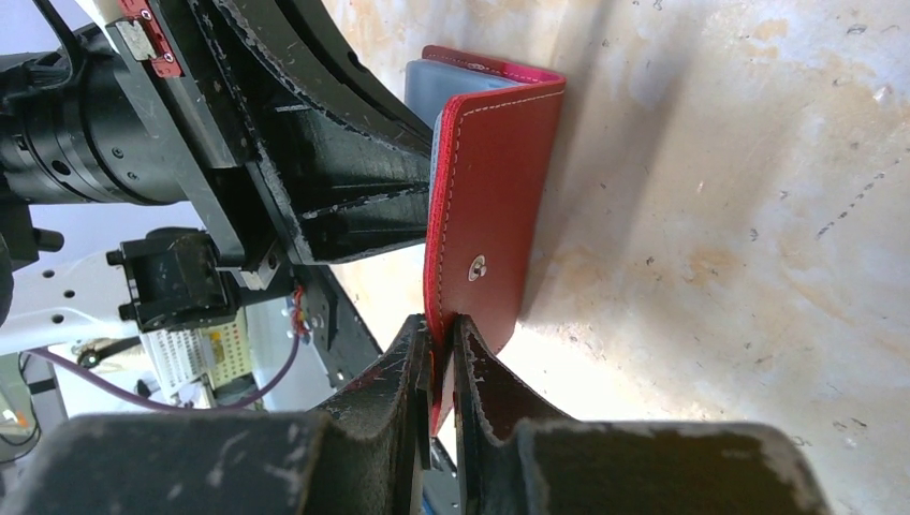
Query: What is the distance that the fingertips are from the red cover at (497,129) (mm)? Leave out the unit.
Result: 64
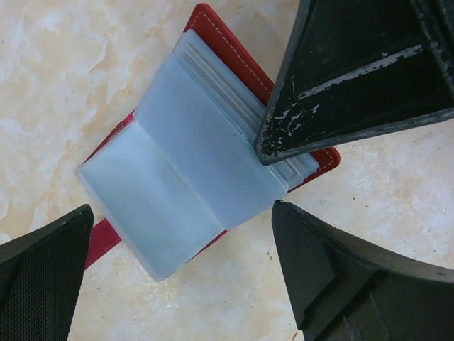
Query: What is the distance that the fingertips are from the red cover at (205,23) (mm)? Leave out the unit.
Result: 94
